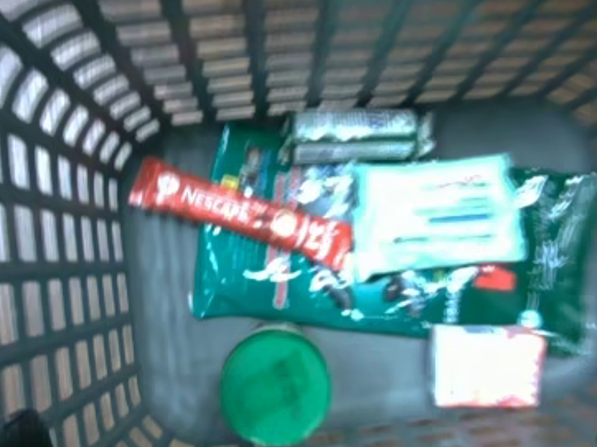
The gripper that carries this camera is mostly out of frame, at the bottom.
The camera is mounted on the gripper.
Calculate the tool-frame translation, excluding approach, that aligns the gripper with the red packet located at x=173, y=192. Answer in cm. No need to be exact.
11 to the left, 5 down

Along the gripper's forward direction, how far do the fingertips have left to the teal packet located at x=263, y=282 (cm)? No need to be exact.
26

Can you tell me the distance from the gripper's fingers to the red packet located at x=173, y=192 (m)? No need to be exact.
0.30

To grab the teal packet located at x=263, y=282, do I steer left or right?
left

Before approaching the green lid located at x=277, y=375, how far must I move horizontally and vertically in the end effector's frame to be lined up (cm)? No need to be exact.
3 to the left, 13 down

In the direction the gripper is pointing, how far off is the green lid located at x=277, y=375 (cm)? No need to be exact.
18

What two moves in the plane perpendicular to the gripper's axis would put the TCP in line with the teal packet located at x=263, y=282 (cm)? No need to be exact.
5 to the left, 11 down

